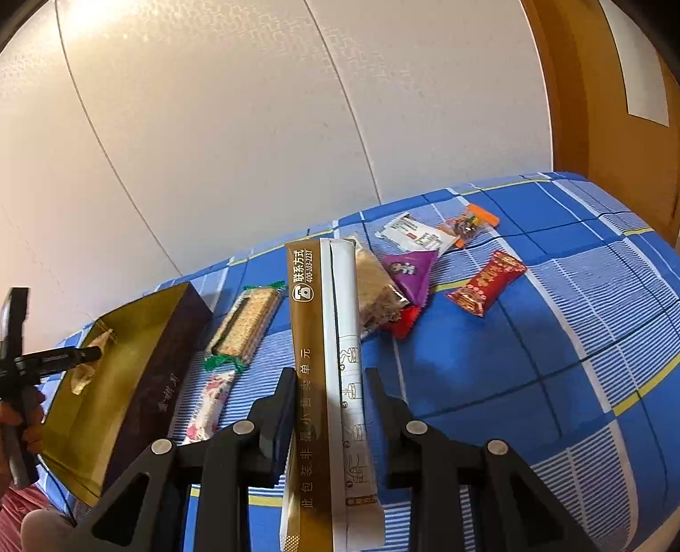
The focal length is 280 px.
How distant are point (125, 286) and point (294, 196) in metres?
0.430

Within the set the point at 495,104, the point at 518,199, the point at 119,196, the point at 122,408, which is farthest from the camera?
the point at 119,196

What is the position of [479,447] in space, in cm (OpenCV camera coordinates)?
(4.4, 5.1, 6.4)

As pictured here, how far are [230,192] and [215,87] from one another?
17.1 cm

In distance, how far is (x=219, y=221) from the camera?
1.373 ft

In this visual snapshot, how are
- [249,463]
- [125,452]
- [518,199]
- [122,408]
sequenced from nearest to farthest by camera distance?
1. [249,463]
2. [125,452]
3. [122,408]
4. [518,199]

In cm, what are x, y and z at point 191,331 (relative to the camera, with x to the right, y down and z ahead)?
(-16.3, 5.8, 26.5)

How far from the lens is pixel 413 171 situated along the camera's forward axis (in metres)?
0.396

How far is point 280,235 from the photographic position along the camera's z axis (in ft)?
1.459

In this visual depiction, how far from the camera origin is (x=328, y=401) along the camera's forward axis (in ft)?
0.336

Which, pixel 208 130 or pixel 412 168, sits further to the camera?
pixel 412 168

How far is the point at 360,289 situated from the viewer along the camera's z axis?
207 mm

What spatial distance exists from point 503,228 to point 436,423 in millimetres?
221

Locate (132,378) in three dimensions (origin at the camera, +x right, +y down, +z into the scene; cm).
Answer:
(-27.6, 12.8, 26.7)

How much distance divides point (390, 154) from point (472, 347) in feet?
1.018

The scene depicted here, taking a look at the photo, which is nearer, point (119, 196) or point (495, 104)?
point (495, 104)

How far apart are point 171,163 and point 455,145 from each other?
17.51 inches

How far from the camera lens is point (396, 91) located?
32.0cm

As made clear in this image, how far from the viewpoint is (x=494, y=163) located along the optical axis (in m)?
0.384

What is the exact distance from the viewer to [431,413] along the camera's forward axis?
0.483 feet

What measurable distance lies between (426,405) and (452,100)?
405mm

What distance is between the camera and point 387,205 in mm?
377
